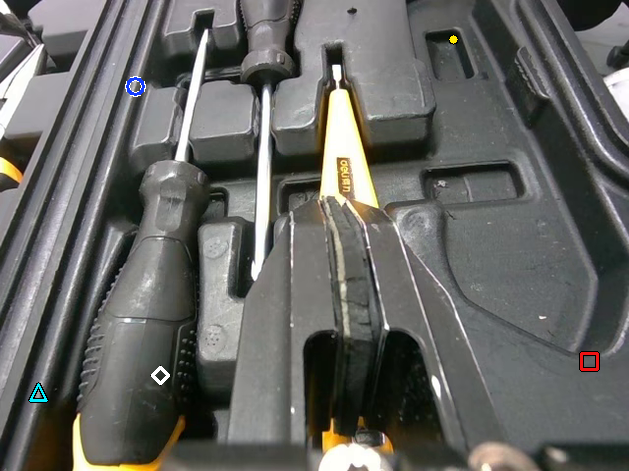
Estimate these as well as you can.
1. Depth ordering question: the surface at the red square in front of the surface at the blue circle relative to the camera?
yes
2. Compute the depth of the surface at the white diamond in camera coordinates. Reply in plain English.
Approximately 0.085 metres.
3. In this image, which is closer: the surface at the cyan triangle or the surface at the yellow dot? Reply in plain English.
Looks like the surface at the cyan triangle.
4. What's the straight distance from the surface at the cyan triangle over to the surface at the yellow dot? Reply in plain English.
My estimate is 0.185 metres.
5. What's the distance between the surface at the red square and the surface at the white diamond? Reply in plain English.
About 0.095 metres.
